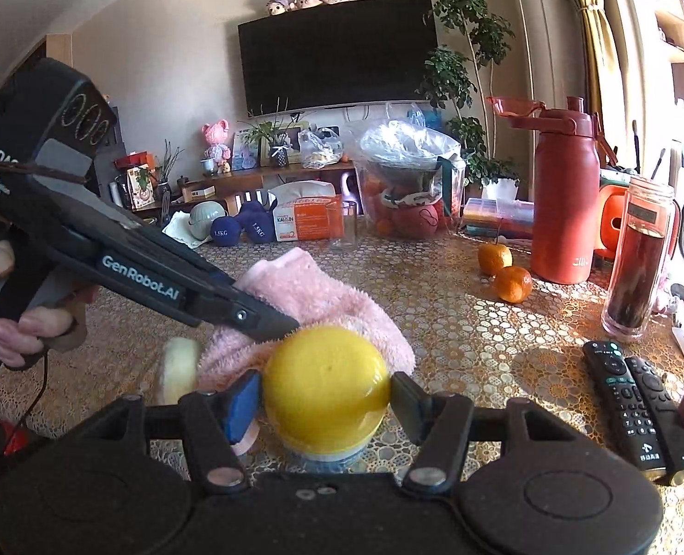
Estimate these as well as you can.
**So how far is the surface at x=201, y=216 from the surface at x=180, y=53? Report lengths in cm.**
214.4cm

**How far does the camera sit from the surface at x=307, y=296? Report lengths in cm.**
18.7cm

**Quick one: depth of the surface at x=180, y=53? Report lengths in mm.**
1920mm

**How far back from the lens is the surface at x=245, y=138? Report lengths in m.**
2.106m

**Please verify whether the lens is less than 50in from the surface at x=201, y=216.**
Yes

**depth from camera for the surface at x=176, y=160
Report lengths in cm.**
229.5cm

